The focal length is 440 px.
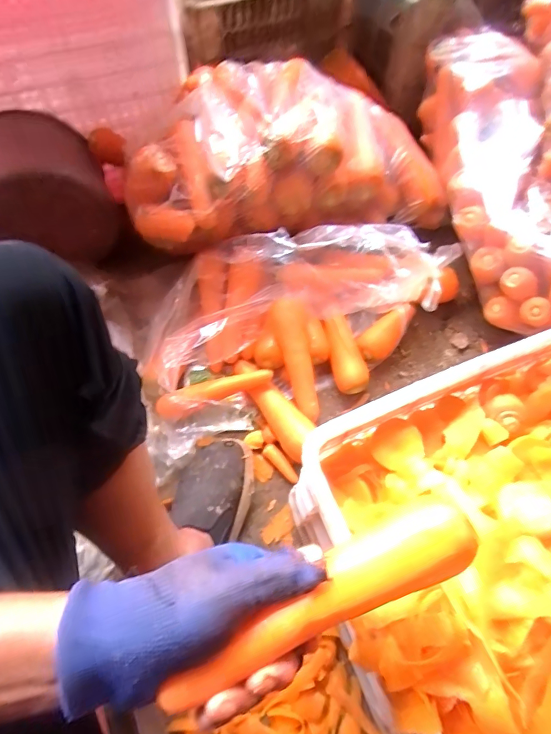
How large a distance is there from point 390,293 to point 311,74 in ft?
1.233

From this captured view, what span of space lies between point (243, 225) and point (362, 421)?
426 millimetres

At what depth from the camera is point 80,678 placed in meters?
0.231

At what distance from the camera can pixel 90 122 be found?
0.687 metres

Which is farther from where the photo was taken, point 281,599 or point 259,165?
point 259,165

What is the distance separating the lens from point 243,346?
67.8 cm

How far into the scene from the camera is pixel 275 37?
2.358 ft

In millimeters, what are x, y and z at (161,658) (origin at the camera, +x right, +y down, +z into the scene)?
(-60, 152, 229)

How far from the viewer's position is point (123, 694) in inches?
9.33

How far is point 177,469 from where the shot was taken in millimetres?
658

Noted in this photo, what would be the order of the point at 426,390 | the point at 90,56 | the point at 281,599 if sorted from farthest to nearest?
the point at 90,56, the point at 426,390, the point at 281,599

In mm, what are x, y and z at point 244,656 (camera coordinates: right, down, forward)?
(-17, 162, 246)

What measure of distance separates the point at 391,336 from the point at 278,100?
0.398m

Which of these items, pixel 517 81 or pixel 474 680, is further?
pixel 517 81

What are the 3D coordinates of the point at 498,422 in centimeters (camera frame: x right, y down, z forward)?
(22.6, 5.6, 44.4)

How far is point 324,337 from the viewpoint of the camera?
0.695 metres

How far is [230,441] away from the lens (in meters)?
0.658

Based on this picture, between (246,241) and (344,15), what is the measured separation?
43.3cm

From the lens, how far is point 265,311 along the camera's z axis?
691mm

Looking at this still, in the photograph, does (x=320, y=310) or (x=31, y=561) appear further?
(x=320, y=310)

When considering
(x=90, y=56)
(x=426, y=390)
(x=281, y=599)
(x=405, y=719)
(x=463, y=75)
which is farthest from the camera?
(x=463, y=75)

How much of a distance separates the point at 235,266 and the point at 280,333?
0.127 meters

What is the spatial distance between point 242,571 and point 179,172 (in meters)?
0.567
